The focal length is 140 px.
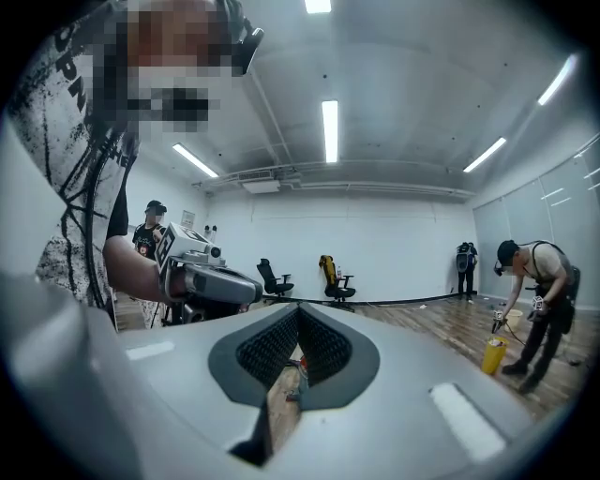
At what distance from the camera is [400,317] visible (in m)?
2.08

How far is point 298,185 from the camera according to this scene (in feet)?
11.00

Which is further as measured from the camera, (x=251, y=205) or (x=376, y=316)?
(x=251, y=205)

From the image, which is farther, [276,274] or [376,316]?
[276,274]

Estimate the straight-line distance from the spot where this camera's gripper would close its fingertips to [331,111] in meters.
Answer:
2.08

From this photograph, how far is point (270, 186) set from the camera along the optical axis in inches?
137.67

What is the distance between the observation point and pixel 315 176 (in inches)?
139.72

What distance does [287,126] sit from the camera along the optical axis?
2.43 metres

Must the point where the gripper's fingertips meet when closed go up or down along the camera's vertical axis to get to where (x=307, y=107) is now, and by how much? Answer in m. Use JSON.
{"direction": "up", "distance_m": 2.309}

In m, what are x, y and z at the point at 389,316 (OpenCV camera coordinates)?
(1.683, 1.559, 2.204)

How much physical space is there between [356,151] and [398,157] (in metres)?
1.24

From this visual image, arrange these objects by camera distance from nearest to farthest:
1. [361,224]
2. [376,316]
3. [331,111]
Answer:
[331,111], [376,316], [361,224]

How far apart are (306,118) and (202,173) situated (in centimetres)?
315.2

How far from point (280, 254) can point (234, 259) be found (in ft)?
4.72

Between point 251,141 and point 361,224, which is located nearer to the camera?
point 251,141

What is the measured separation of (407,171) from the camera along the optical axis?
321.0 centimetres

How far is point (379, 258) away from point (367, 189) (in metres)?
1.66

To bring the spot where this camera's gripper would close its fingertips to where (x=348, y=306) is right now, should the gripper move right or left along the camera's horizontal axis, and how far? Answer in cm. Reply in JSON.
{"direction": "right", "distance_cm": 107.5}

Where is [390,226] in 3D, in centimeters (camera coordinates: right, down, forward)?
(224.9, -18.9, 320.1)

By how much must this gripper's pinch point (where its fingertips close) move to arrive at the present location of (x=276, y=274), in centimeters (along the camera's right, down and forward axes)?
(-62.2, 99.2, 347.0)

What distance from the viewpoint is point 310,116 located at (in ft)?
7.29

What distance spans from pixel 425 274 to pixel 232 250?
5.30 metres

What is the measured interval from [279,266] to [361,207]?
258.7 cm

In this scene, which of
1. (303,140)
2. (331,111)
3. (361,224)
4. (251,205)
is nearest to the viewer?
(331,111)

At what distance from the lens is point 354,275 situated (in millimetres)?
3190

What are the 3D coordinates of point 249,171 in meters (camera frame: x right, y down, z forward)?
(-1.153, -1.437, 2.991)

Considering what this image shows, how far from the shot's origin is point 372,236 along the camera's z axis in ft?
10.68
